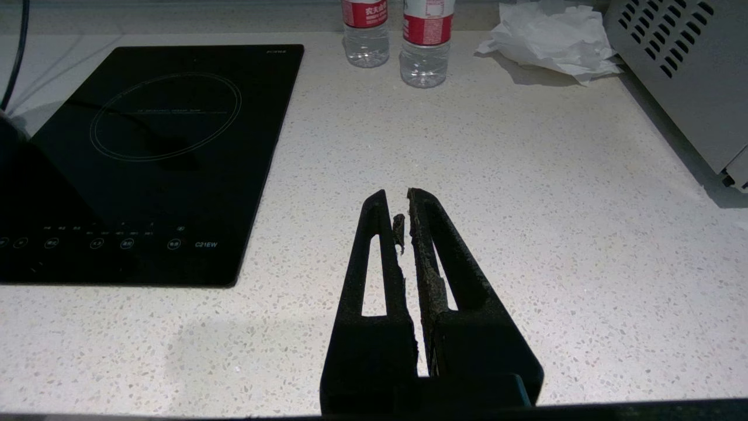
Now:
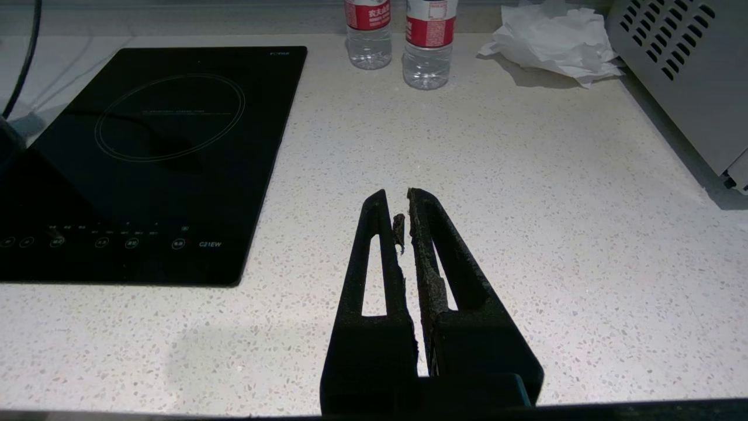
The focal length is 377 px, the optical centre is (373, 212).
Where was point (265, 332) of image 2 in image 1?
[261, 334]
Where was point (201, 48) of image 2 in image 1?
[197, 47]
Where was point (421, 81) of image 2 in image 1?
[418, 79]
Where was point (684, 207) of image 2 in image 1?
[682, 206]
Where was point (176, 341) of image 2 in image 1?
[171, 343]
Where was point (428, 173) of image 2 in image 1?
[425, 172]
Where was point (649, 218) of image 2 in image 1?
[647, 217]
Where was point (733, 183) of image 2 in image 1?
[731, 181]
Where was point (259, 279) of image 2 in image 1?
[255, 279]
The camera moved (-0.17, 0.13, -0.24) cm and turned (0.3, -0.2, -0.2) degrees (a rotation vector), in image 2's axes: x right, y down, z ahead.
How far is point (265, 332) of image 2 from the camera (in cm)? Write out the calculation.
In image 1: (261, 334)
Lens distortion: small
Without the rotation = (261, 334) rotated by (-0.3, 0.2, 0.2) degrees = (262, 336)
Disparity in y = 336 − 332 = 4 px, too small to triangulate
Depth ≈ 30.3 cm
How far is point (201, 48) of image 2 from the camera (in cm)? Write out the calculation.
In image 1: (197, 47)
Lens distortion: small
Without the rotation = (197, 47) rotated by (-0.3, 0.2, 0.2) degrees = (200, 49)
Disparity in x = 200 − 201 = -1 px, too small to triangulate
Depth ≈ 59.4 cm
